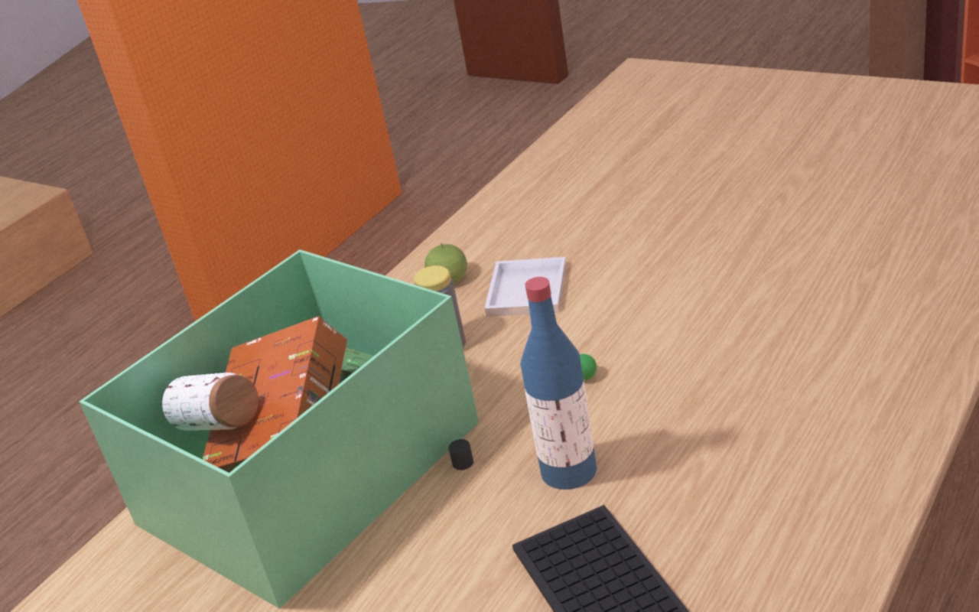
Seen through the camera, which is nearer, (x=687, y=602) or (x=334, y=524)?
(x=687, y=602)

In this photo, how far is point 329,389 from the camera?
1.549 m

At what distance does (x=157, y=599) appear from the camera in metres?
1.499

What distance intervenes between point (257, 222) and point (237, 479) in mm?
1925

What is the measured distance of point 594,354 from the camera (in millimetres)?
1780

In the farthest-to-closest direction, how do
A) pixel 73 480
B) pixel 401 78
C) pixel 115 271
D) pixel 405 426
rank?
pixel 401 78 > pixel 115 271 > pixel 73 480 > pixel 405 426

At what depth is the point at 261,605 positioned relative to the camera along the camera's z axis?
57.50 inches

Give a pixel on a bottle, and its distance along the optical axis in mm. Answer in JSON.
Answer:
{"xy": [556, 395], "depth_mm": 1457}

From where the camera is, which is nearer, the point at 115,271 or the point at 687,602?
the point at 687,602

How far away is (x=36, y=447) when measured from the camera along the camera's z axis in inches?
114.24

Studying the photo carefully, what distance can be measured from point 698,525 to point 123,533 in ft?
2.567

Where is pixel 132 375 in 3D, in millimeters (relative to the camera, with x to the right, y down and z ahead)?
(-474, 92, 1558)

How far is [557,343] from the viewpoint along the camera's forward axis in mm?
1437

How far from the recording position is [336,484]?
147.8 cm

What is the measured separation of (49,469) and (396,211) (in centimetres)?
130.8

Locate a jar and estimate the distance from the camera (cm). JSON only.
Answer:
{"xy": [210, 402], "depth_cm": 148.7}

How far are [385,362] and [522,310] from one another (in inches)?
17.54

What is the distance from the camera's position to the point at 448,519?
1534 mm

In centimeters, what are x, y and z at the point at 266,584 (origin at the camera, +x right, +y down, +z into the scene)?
(-27.3, 34.1, 143.5)
